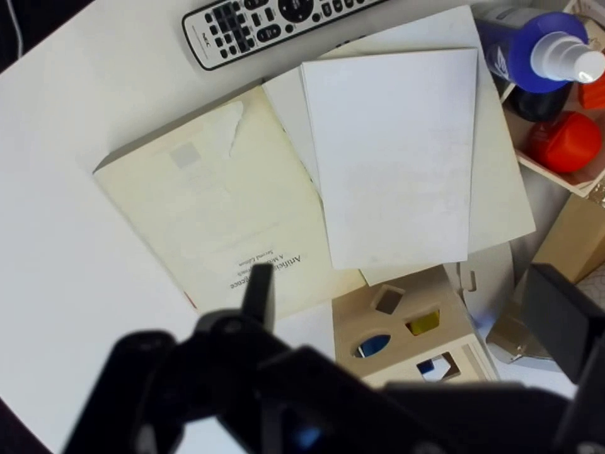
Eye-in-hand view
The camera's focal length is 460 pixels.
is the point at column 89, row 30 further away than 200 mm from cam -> Yes
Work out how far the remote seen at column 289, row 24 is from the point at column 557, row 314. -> 356 mm
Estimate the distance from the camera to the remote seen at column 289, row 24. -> 412 mm
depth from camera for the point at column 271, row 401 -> 93 mm
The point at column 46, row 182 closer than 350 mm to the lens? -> No
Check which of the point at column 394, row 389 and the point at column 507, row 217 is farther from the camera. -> The point at column 507, row 217
